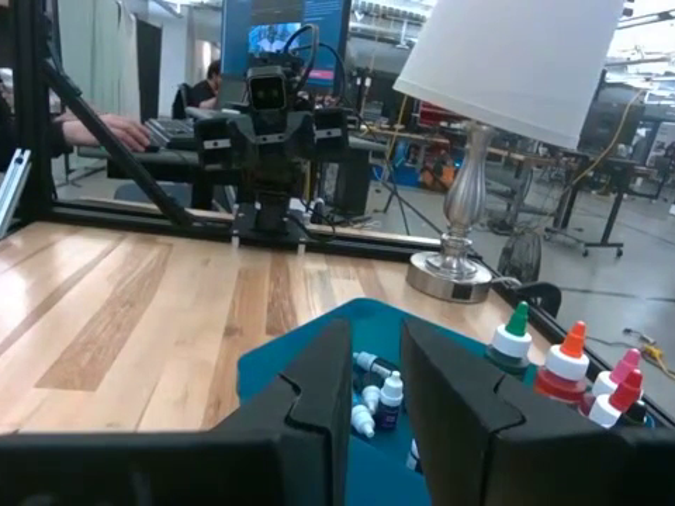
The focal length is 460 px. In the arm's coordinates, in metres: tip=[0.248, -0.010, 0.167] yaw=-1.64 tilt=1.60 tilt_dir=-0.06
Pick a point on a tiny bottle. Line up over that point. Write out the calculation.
Tiny bottle: pixel (391, 392)
Spot straight below the gripper: below the picture
Offset right in the picture ≈ 0.070 m
Offset up in the picture ≈ 0.208 m
Picture right, in the arm's axes = (cos(yaw), sin(yaw)) = (cos(-1.64), sin(-1.64)) = (-0.069, -0.998)
Picture up, in the arm's axes = (-sin(yaw), cos(yaw)) = (0.998, -0.069)
Move = offset right × picture right + offset up × picture up = 0.070 × (-0.069, -0.998) + 0.208 × (0.998, -0.069) = (0.203, -0.084) m
Goal = tip + move = (0.248, -0.010) + (0.203, -0.084) = (0.451, -0.094) m
Length of the move = √(0.203² + (-0.084)²) = 0.220 m
Lined up before the move (within 0.02 m)? 0.220 ≥ 0.02, so no
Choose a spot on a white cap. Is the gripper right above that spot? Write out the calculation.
White cap: pixel (513, 345)
Spot straight below the gripper: below the picture
Offset right in the picture ≈ 0.149 m
Offset up in the picture ≈ 0.208 m
Picture right, in the arm's axes = (cos(yaw), sin(yaw)) = (cos(-1.64), sin(-1.64)) = (-0.069, -0.998)
Picture up, in the arm's axes = (-sin(yaw), cos(yaw)) = (0.998, -0.069)
Move = offset right × picture right + offset up × picture up = 0.149 × (-0.069, -0.998) + 0.208 × (0.998, -0.069) = (0.197, -0.163) m
Goal = tip + move = (0.248, -0.010) + (0.197, -0.163) = (0.445, -0.173) m
Length of the move = √(0.197² + (-0.163)²) = 0.256 m
Lined up (within 0.02 m)? 0.256 ≥ 0.02, so no
